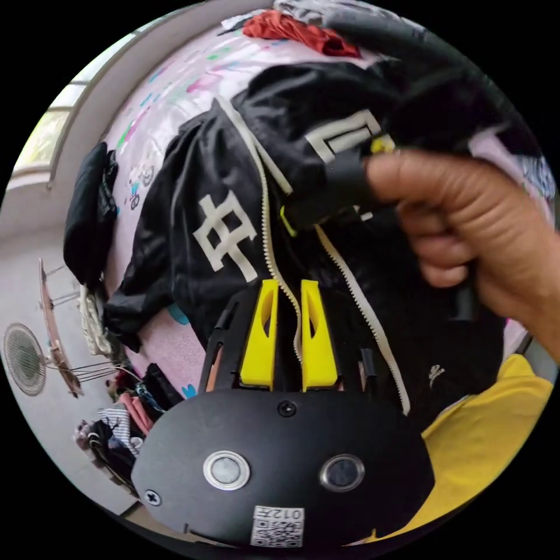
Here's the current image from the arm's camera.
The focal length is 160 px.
[request] What's the distance to the spot at (185, 368) from the camera position?
[reply] I'd estimate 32.8 cm.
[request] What's the distance to the spot at (192, 291) from the camera position?
[reply] I'd estimate 22.1 cm.
[request] What's the distance to the spot at (200, 340) from the camera position?
[reply] I'd estimate 24.0 cm.
[request] What's the distance to the spot at (206, 195) from the camera position?
[reply] I'd estimate 18.2 cm.
[request] What's the distance to the spot at (428, 295) from the camera position?
[reply] I'd estimate 14.7 cm.
[request] What's the distance to the spot at (213, 301) from the camera position?
[reply] I'd estimate 22.2 cm.
